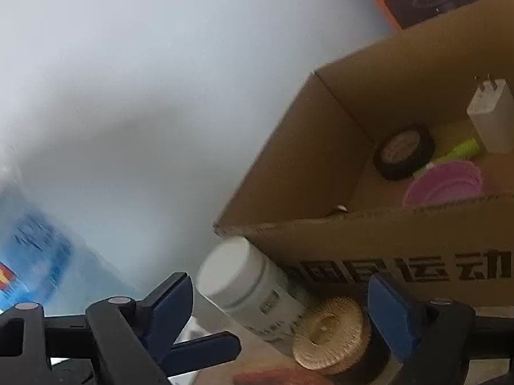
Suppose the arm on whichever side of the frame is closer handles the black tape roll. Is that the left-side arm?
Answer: no
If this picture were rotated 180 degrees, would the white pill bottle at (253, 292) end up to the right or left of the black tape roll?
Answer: right
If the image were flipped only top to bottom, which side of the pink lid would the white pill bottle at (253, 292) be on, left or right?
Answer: left
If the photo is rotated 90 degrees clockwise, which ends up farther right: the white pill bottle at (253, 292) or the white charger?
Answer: the white charger
